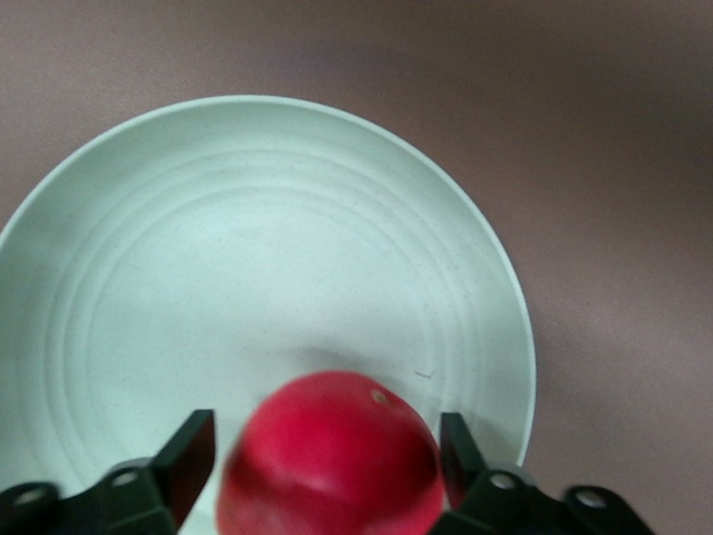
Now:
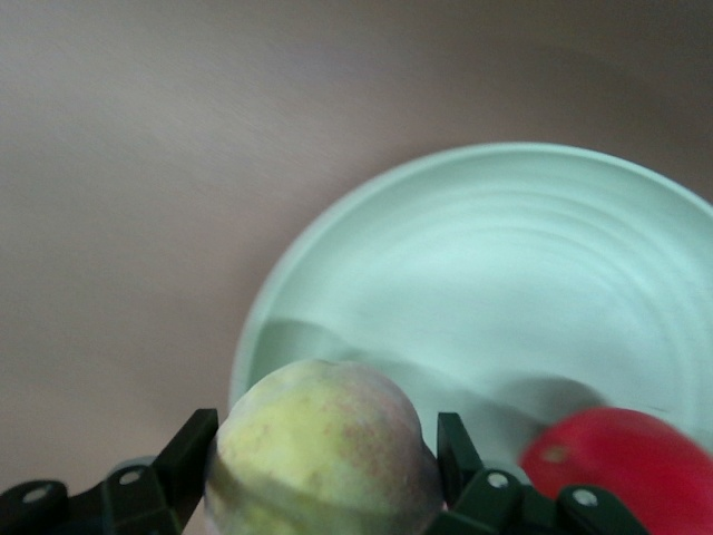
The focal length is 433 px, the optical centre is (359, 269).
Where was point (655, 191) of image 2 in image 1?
[400, 154]
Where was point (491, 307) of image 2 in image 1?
[262, 266]
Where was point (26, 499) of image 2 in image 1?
on the gripper
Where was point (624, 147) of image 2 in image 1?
[393, 119]
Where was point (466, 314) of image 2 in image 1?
[237, 273]
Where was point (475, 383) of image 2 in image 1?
[245, 345]
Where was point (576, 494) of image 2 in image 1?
on the gripper
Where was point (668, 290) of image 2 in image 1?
[429, 256]
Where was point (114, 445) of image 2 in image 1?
out of view
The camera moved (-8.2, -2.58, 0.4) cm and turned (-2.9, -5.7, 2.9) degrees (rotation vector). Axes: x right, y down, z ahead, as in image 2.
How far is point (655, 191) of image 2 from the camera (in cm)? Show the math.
Same point in image 1: (400, 154)
Lens distortion: small
Corrected for the turn = (400, 154) rotated by (2.9, 5.7, -2.9) degrees = (438, 125)
Parallax in x = 438 - 655 = -217 px
Pixels from centre = 438 - 359 = 79 px
Depth = (focal length * move right - pixels from centre * move ahead) / parallax = (433 * (-8.2) - 79 * 0.4) / (-217) = (-3550.6 - 31.6) / (-217) = -3582.2 / (-217) = 16.5 cm
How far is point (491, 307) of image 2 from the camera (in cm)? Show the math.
Same point in image 1: (262, 266)
Lens distortion: small
Corrected for the turn = (262, 266) rotated by (2.9, 5.7, -2.9) degrees = (306, 248)
Parallax in x = 306 - 491 = -185 px
Pixels from centre = 306 - 359 = -53 px
Depth = (focal length * move right - pixels from centre * move ahead) / parallax = (433 * (-8.2) - (-53) * 0.4) / (-185) = (-3550.6 - (-21.2)) / (-185) = -3529.4 / (-185) = 19.1 cm
